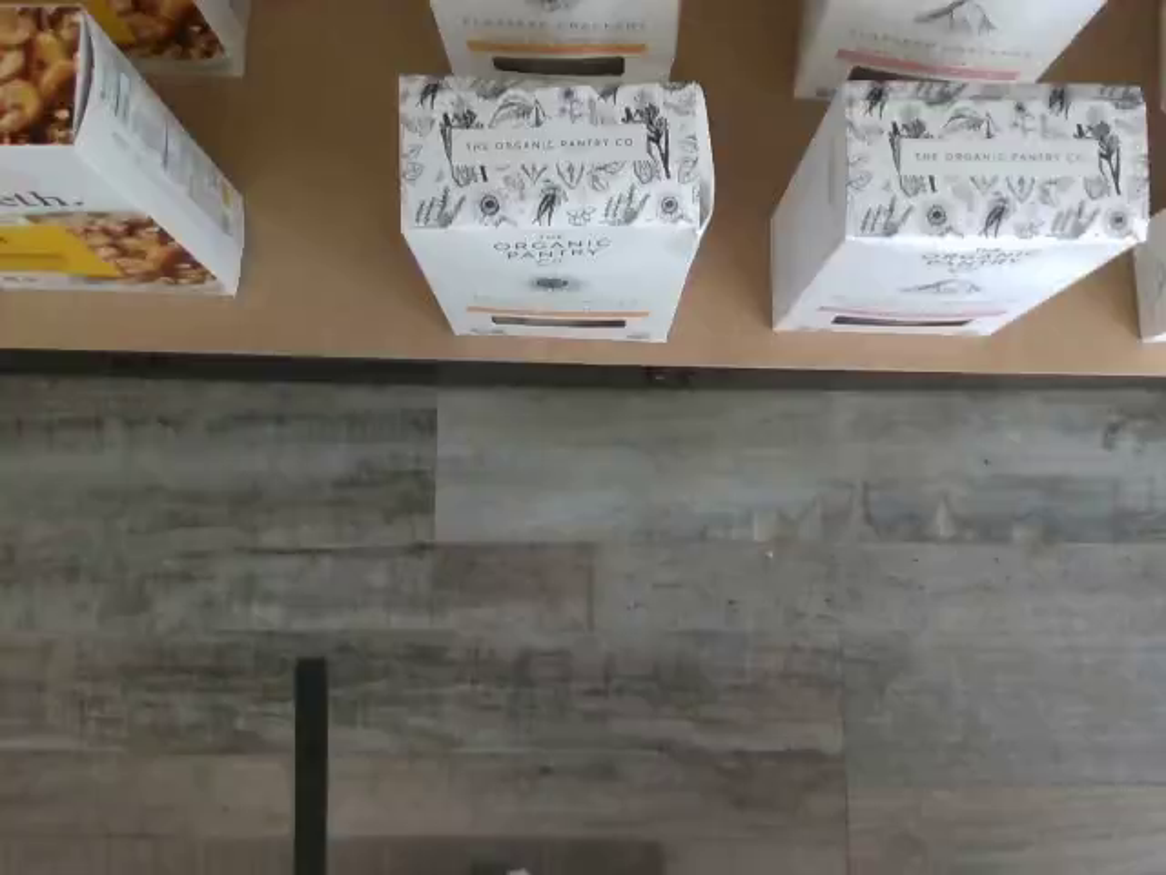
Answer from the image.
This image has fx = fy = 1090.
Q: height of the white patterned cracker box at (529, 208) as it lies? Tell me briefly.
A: It stands 19.2 centimeters high.
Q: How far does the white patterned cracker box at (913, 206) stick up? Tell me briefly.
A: It's 18.6 centimeters tall.
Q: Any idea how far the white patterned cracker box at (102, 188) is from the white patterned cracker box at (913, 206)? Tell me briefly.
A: I get 33.0 centimeters.
